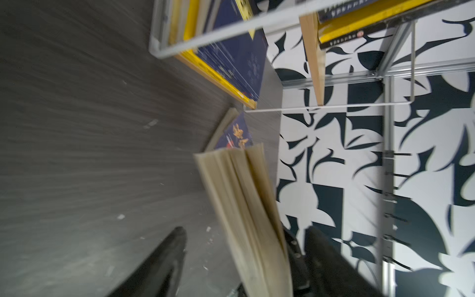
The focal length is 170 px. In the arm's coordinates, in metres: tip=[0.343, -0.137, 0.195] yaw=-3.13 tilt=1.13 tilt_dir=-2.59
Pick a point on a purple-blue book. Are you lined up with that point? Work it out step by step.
Purple-blue book: at (235, 137)
Spot straight below the gripper: (94, 194)
Offset right in the image ≈ 0.266 m
Offset up in the image ≈ 0.068 m
Image right, in the arm's axes = (cos(yaw), sin(yaw)) = (cos(-3.13), sin(-3.13)) = (-1.000, -0.012)
Image up, in the arm's axes = (-sin(yaw), cos(yaw)) = (0.012, -1.000)
Move = offset right * image right + offset up * image up = 0.266 * (-1.000, -0.012) + 0.068 * (0.012, -1.000) = (-0.265, -0.071) m
Goal = tip + move = (0.343, -0.137) + (-0.265, -0.071) = (0.078, -0.208) m
Length of the move = sqrt((-0.265)^2 + (-0.071)^2) = 0.274 m
Lined up (within 0.02 m)? 0.274 >= 0.02, so no
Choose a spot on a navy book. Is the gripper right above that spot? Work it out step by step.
Navy book: at (235, 56)
Spot straight below the gripper: (94, 194)
Offset right in the image ≈ 0.153 m
Offset up in the image ≈ 0.190 m
Image right, in the arm's axes = (cos(yaw), sin(yaw)) = (cos(-3.13), sin(-3.13)) = (-1.000, -0.012)
Image up, in the arm's axes = (-sin(yaw), cos(yaw)) = (0.012, -1.000)
Move = offset right * image right + offset up * image up = 0.153 * (-1.000, -0.012) + 0.190 * (0.012, -1.000) = (-0.151, -0.192) m
Goal = tip + move = (0.343, -0.137) + (-0.151, -0.192) = (0.192, -0.329) m
Length of the move = sqrt((-0.151)^2 + (-0.192)^2) = 0.244 m
Lined up (within 0.02 m)? 0.244 >= 0.02, so no
